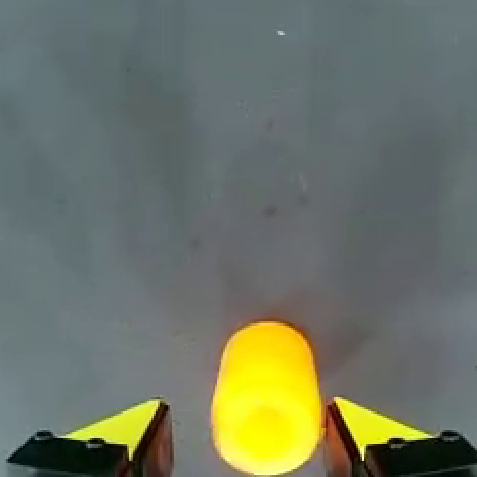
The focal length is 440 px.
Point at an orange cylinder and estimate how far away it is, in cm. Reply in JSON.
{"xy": [267, 412], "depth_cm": 9.7}
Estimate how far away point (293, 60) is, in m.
0.139
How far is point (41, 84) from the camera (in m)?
0.143
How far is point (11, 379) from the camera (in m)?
0.153
